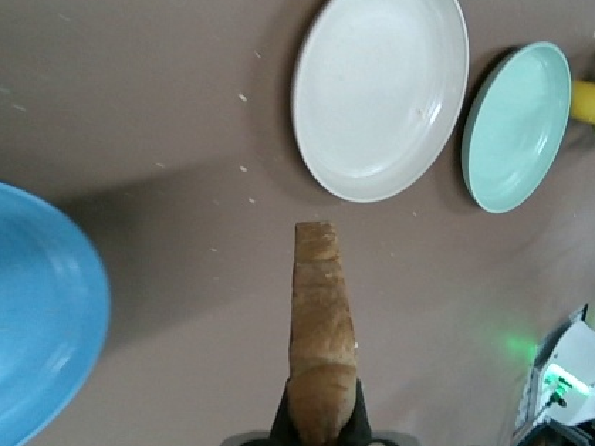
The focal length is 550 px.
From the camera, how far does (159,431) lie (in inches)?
18.47

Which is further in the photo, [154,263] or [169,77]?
[154,263]

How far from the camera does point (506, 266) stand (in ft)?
2.46

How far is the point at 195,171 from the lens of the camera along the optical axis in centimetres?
39.4

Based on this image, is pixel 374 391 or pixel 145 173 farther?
pixel 374 391

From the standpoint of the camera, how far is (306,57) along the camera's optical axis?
392 mm

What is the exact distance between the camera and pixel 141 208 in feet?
1.25

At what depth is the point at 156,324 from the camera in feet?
1.40

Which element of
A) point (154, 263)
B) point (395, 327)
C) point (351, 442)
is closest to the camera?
point (351, 442)

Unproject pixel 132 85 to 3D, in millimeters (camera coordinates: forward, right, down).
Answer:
(345, -100, -84)

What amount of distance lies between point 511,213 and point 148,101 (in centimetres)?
51.7

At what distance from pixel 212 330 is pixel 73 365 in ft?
0.37

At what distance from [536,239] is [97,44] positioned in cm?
66.4

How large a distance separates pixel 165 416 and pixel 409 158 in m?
0.31

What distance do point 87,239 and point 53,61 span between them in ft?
0.34

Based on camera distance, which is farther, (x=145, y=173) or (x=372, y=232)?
(x=372, y=232)

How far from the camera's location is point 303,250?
198mm

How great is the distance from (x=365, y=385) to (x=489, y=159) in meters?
0.30

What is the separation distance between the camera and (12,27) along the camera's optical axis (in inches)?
11.68

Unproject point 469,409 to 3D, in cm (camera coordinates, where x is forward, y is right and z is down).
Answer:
(85.7, 27.2, 29.6)

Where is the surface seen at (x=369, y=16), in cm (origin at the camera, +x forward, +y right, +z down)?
(42.7, 5.7, -16.4)

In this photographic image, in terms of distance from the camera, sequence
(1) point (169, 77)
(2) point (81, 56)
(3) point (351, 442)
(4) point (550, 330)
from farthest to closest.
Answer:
(4) point (550, 330) > (1) point (169, 77) > (2) point (81, 56) > (3) point (351, 442)

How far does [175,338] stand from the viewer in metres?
0.44
